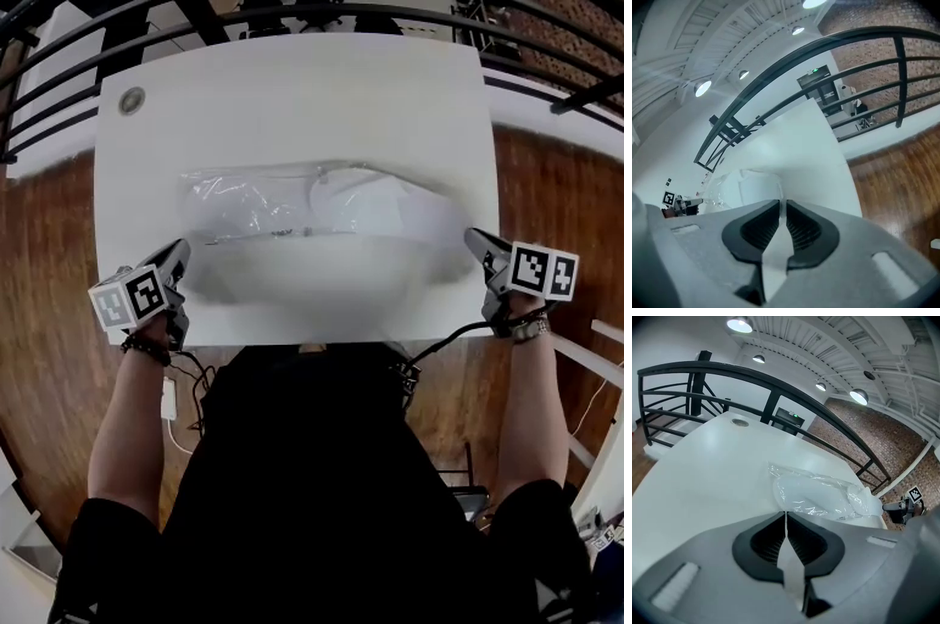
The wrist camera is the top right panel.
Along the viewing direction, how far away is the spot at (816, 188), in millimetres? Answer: 132 mm
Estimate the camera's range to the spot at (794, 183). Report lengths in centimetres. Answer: 15.9 cm
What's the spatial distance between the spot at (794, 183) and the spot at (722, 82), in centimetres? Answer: 606.3 cm
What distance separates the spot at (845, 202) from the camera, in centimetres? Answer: 9.7 cm
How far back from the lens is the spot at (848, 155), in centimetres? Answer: 83.7 cm
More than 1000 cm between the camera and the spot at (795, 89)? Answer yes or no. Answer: no
